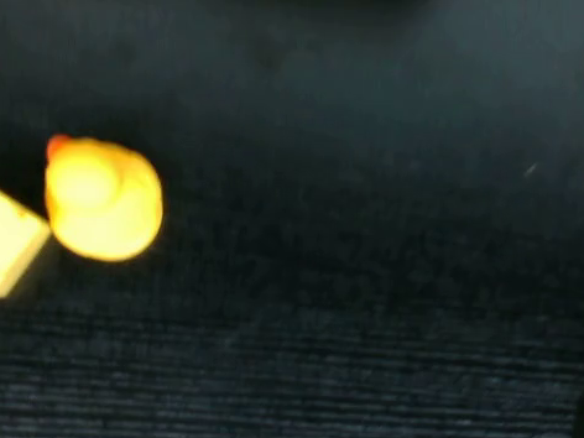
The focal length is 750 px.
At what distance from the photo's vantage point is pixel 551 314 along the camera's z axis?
0.381 m

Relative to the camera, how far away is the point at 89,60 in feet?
1.145

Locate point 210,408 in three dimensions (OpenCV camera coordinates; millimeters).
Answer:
(-37, 88, 347)

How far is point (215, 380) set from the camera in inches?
13.71

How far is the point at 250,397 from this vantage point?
350 millimetres

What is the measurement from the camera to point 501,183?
0.381m

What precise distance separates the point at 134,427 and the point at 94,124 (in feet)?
0.452

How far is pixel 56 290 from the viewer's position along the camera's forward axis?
33.8 cm

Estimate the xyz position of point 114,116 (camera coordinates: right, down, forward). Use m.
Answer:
(-0.080, -0.046, 0.349)

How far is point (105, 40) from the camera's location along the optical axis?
0.351m

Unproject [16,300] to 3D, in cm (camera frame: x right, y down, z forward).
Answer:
(-11.9, 3.6, 33.5)

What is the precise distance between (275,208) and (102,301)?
8.9 centimetres

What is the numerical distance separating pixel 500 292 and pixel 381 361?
0.235ft

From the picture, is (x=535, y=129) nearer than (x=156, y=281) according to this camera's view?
No

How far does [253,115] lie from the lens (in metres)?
0.361

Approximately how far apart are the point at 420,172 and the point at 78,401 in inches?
7.60

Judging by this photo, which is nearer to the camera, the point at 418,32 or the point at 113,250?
the point at 113,250

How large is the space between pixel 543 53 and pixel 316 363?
0.199m

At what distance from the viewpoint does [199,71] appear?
35.8 centimetres

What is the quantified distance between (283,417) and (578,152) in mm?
204
